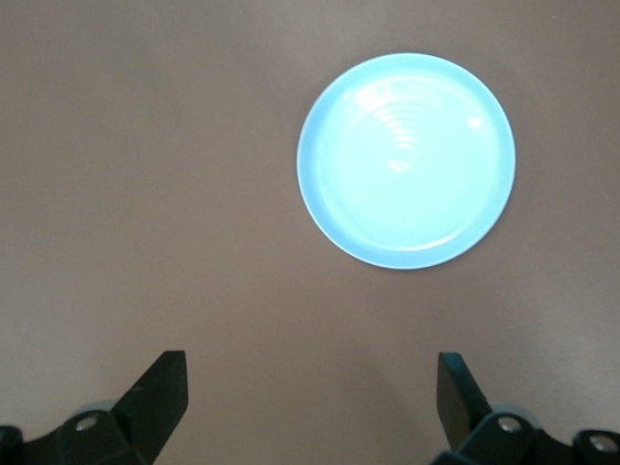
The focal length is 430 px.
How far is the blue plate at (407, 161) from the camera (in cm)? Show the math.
True size ≈ 18.7 cm
Edge pixels: (297, 161), (515, 161)
Size in pixels = 515 - 297 = 218 px
Distance = focal length · true size / size in pixels = 430 · 18.7 / 218 = 36.9 cm
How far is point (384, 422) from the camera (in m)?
0.398
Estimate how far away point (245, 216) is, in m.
0.413
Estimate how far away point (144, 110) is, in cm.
42.6
